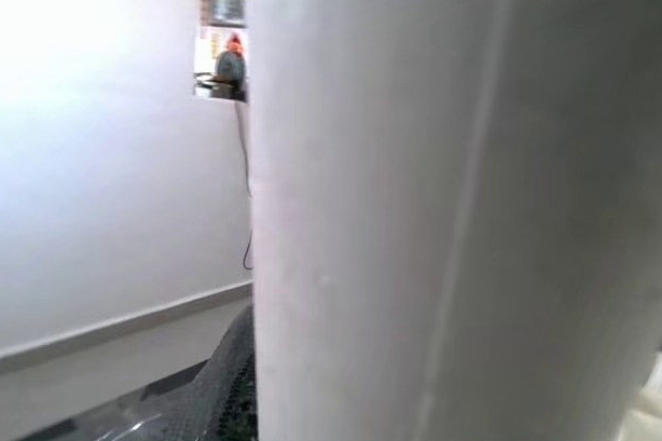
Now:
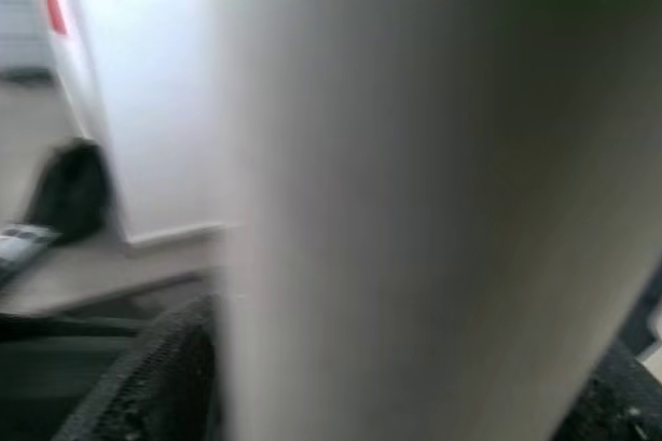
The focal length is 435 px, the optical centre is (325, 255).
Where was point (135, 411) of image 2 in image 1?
on the gripper
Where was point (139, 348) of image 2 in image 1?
on the gripper
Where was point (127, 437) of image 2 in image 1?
on the gripper
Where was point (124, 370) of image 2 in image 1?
on the gripper
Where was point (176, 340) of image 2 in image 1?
on the gripper
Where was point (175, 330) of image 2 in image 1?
on the gripper
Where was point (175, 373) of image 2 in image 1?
on the gripper
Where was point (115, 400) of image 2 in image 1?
on the gripper
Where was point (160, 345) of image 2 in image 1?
on the gripper
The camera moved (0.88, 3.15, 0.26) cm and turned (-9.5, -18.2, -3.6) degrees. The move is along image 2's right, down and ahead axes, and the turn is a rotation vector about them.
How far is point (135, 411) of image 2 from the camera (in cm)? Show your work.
Same point in image 1: it moves with the camera, so can't triangulate
Depth ≈ 6.2 cm
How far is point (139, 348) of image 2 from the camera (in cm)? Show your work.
Same point in image 1: it moves with the camera, so can't triangulate
Depth ≈ 7.1 cm
